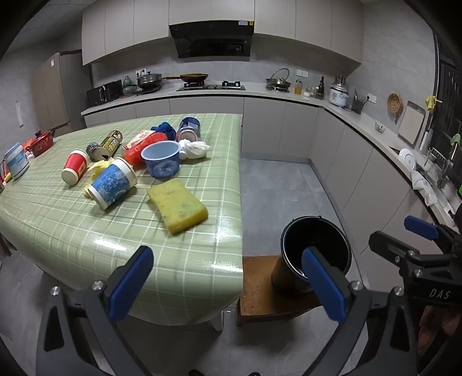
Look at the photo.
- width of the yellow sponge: 59 mm.
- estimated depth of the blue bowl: 302 mm.
